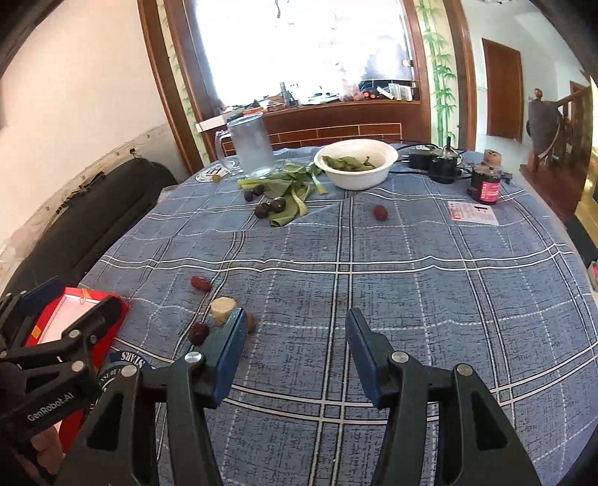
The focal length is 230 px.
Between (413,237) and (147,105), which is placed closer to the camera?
(413,237)

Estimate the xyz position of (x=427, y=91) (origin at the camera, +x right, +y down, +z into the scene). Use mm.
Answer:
(575, -710, 704)

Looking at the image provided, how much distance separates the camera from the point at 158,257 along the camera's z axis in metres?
0.35

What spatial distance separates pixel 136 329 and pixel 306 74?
1285mm

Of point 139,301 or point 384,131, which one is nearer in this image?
point 139,301

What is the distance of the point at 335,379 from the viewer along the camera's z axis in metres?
0.16

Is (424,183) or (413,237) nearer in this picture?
(413,237)

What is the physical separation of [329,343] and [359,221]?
0.598ft

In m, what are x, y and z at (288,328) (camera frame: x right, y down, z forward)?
(-0.007, 0.072, 0.210)

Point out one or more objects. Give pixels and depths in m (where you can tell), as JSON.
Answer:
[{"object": "dark red date", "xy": [198, 332], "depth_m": 0.208}, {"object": "brown round fruit", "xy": [250, 321]}, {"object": "pale cut chunk", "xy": [222, 310], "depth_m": 0.222}, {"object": "small dark jar", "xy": [486, 183], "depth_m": 0.265}, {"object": "printed card", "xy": [472, 213], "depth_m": 0.273}, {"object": "glass mug", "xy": [250, 145]}]

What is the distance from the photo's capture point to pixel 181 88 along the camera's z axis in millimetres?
1094

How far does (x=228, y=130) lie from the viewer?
420 millimetres

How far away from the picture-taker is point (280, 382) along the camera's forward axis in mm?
169

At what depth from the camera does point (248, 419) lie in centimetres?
14.7

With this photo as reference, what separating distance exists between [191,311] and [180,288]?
0.165 feet

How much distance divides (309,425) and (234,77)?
1.56m

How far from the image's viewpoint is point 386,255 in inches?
9.95

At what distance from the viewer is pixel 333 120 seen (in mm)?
914
